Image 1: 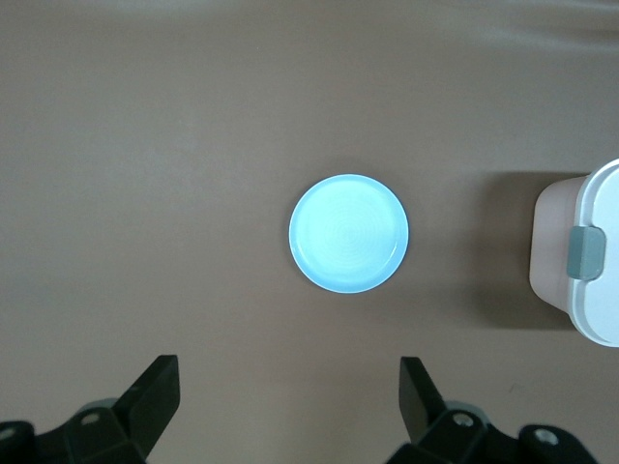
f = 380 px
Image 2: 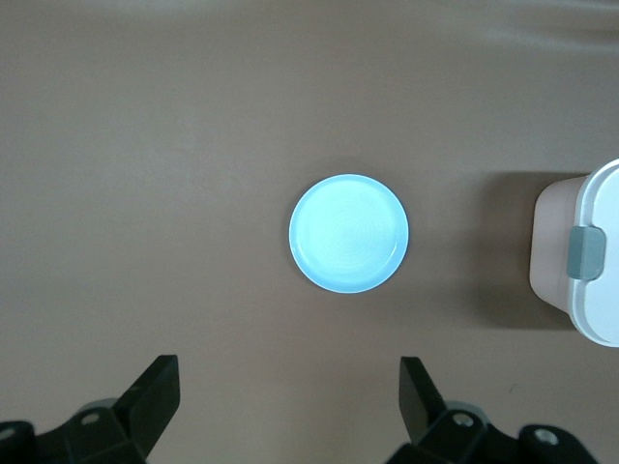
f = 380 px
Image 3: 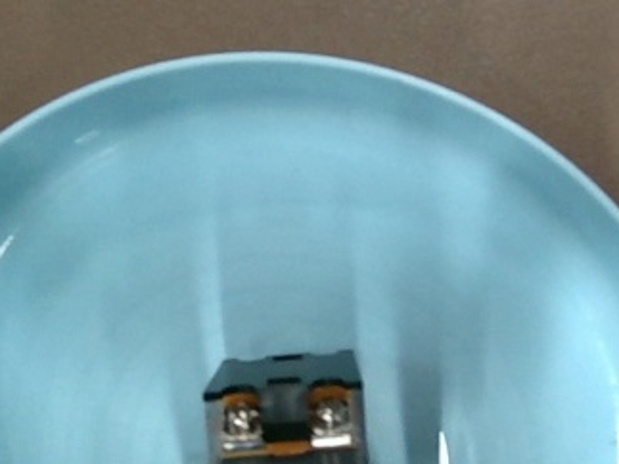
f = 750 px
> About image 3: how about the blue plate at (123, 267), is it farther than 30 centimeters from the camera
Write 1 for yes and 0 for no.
0
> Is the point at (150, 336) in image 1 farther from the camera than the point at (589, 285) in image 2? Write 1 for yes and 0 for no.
1
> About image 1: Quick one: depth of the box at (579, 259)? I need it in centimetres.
45.3 centimeters
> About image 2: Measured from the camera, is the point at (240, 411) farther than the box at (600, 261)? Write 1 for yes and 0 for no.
1
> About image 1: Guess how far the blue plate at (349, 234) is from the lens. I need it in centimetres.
59.9 centimeters
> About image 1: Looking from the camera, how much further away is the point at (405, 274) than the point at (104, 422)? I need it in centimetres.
50.9 centimeters
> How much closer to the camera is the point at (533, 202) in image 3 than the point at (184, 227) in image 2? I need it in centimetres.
45.2 centimeters
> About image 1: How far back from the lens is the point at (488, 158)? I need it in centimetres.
59.6 centimeters
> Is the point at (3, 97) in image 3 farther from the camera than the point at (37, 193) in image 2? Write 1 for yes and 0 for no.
0
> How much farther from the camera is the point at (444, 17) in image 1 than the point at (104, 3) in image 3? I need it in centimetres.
41.5 centimeters
